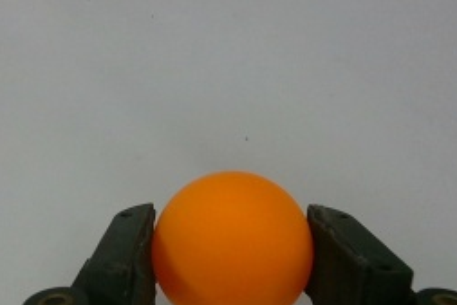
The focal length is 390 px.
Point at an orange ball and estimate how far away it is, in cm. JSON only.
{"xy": [232, 249], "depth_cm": 7.8}
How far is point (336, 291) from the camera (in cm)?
7.9
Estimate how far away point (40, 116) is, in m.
0.173
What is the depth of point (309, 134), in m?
0.168
